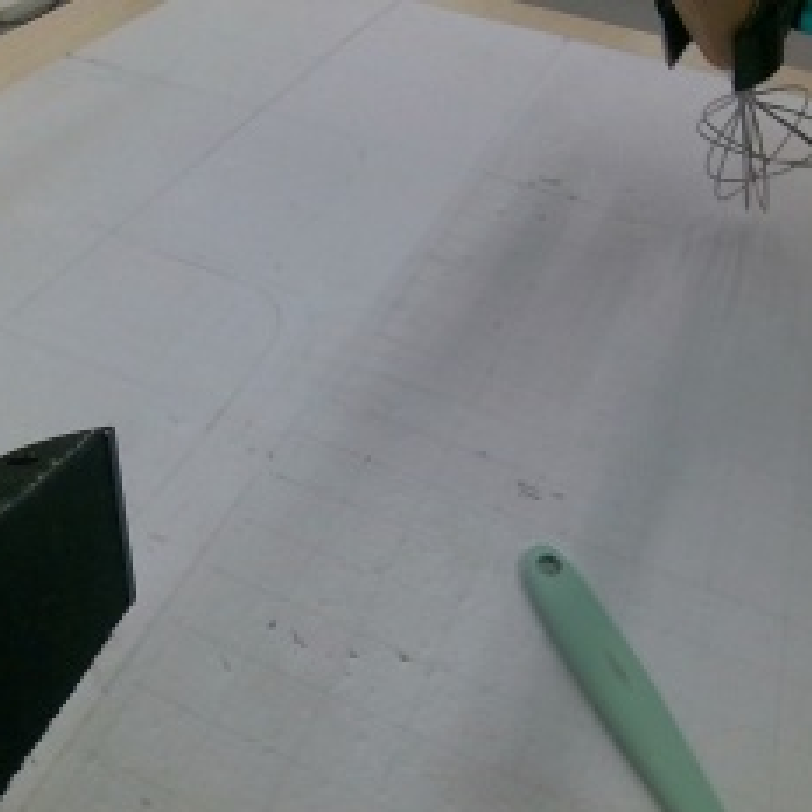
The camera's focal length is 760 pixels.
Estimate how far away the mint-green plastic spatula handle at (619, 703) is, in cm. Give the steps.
True size ≈ 1.7 cm
Edge pixels: (600, 716), (650, 684)
Size in the image = sqrt((650 - 600)^2 + (716 - 684)^2) = 59 px
Depth = focal length * true size / size in the image = 760 * 1.7 / 59 = 21.9 cm
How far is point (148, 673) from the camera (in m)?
0.21
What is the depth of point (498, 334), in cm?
31.4
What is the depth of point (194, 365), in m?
0.29
